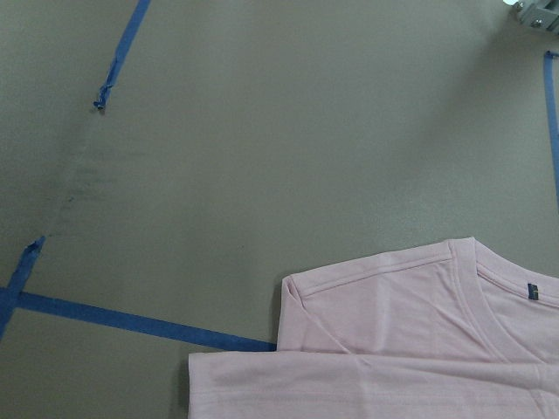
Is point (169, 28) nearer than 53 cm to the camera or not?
Yep

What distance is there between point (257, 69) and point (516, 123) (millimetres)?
247 mm

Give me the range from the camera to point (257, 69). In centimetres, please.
35.4 cm

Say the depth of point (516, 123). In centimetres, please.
38.1 cm

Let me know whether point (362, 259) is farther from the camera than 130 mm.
Yep

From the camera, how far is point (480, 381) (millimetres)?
282 mm

